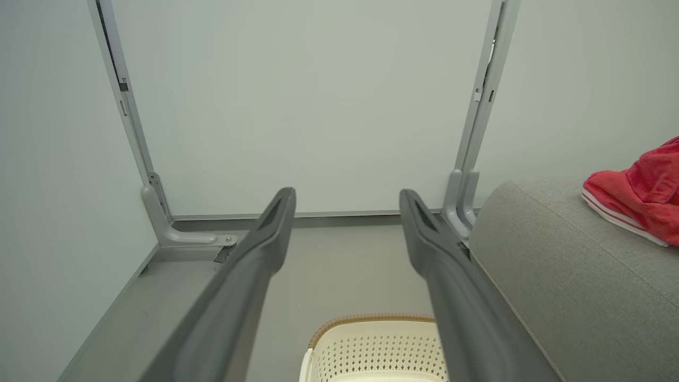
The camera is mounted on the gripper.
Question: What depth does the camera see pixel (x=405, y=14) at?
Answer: approx. 65.9 cm

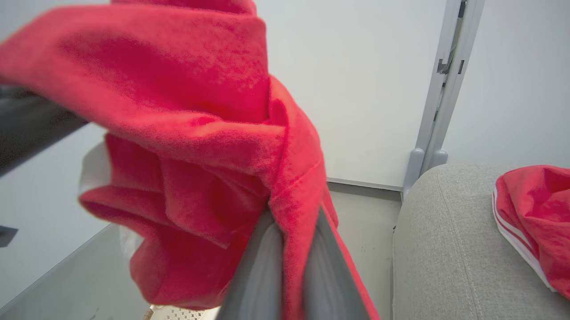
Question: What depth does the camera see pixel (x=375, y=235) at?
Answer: approx. 69.2 cm

